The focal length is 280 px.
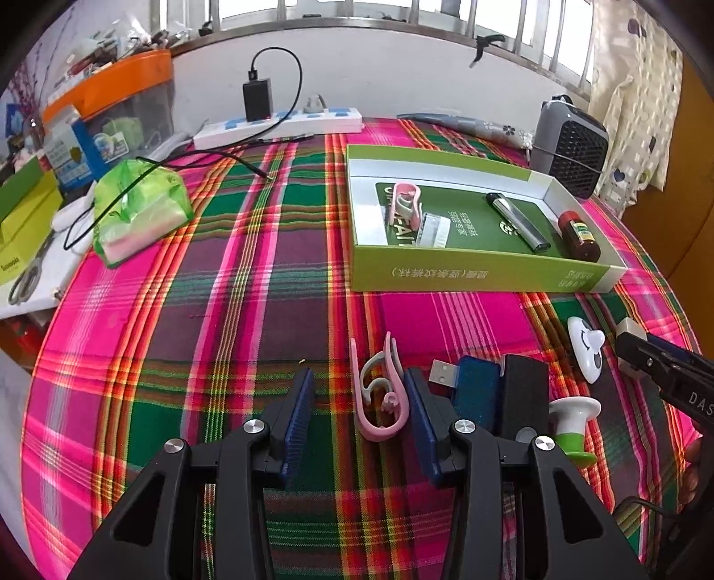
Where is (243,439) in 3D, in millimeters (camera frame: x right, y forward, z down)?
(-33, 69, 40)

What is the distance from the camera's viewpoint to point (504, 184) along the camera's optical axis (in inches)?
9.52

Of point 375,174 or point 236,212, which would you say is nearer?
point 236,212

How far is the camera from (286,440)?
0.236 ft

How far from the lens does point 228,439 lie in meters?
0.068

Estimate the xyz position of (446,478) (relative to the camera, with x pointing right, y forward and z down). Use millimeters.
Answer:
(26, 63, 50)

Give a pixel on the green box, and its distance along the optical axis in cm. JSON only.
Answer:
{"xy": [482, 278], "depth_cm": 15.3}

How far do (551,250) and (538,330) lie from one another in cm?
9.9

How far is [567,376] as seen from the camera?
0.127 meters

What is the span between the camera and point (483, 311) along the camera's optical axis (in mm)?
155

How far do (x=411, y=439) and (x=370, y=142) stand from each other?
1.122 ft

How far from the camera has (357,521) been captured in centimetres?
8.7

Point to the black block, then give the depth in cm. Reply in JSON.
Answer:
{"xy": [522, 393], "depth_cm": 10.2}

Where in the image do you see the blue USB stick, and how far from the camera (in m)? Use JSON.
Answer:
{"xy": [472, 391], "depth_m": 0.109}

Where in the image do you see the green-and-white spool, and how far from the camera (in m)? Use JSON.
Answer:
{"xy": [573, 423], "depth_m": 0.088}

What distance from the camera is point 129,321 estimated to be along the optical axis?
5.44 inches

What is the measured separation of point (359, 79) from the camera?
438 millimetres

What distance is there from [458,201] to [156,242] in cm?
26.9

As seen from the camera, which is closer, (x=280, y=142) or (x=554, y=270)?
(x=554, y=270)

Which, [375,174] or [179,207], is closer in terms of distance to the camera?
[179,207]

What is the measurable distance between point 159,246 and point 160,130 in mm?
430
